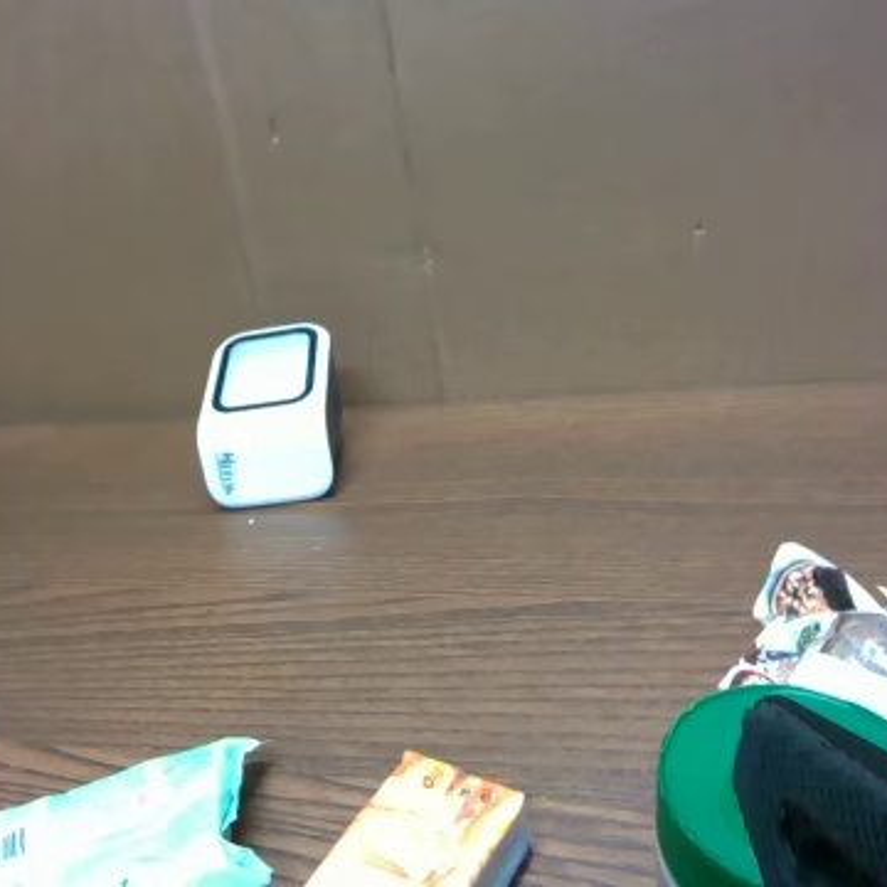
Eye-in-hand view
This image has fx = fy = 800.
Projected onto the approach axis, the distance from the fingertips to the white rounded scanner comes to 16.2 in.
Counting only the direction the gripper points, the teal packet is ahead of the jaw tips by 5.3 in.
In the wrist camera view, aligning the jaws with the teal packet takes a move of 3.3 in to the left and 7.2 in down.
In this image, the white rounded scanner sits on the gripper's left.
